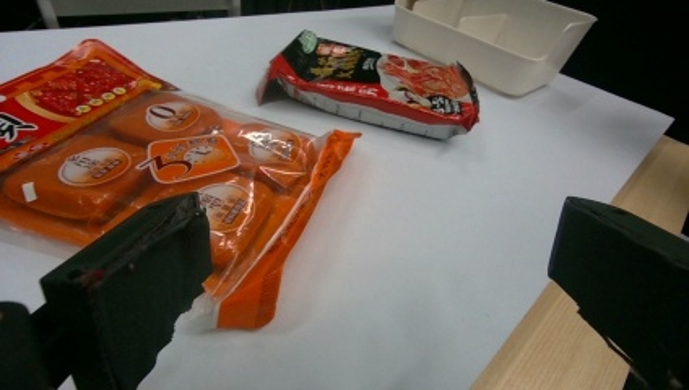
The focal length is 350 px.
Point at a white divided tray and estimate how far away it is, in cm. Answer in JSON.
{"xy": [512, 38], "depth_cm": 51.4}
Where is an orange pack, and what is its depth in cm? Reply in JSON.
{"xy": [156, 143], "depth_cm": 22.4}
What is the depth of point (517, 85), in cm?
42.4
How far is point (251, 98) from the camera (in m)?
0.331
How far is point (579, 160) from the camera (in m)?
0.347
